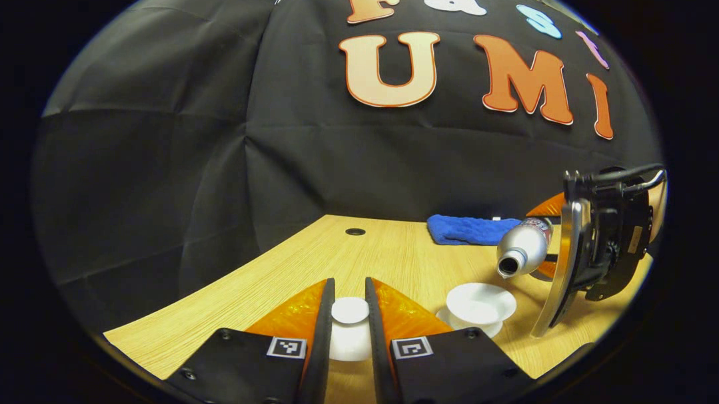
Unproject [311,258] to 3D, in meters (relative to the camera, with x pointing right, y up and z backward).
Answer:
(-0.097, -0.134, -0.418)

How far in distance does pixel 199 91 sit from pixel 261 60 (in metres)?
0.304

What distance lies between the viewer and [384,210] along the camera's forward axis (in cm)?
69.2

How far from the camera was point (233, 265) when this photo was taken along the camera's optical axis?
1.963ft

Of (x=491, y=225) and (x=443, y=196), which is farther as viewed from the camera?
(x=443, y=196)

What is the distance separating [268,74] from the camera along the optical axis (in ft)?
1.830

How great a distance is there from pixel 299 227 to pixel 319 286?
0.638 m

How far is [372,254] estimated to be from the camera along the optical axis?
0.454m

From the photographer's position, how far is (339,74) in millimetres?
561

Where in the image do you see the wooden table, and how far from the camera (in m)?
(398, 260), 0.426 m

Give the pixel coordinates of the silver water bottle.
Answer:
(521,251)

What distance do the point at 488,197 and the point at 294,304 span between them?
2.168 feet

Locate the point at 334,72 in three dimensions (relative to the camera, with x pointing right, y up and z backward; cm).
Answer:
(-7.1, 46.9, -55.9)

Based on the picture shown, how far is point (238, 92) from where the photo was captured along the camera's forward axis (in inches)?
20.22

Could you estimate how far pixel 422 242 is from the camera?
522mm

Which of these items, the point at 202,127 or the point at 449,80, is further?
the point at 449,80

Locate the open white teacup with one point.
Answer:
(480, 303)

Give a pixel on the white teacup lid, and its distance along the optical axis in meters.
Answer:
[350,313], 0.101 meters

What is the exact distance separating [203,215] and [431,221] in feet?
2.172

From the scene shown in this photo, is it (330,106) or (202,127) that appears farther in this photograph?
(330,106)

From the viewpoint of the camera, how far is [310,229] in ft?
1.952

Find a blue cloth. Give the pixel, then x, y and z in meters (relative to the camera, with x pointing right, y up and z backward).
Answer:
(468, 229), at (0.298, -0.088, -0.523)
